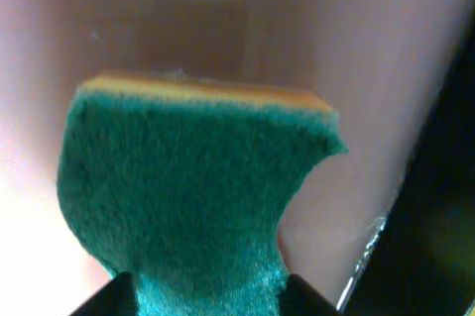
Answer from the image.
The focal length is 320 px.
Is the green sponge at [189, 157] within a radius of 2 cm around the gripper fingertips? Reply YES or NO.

NO

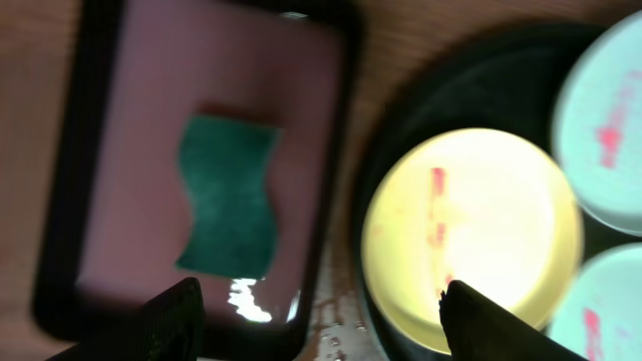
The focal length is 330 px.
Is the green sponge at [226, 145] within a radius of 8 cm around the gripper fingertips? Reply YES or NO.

NO

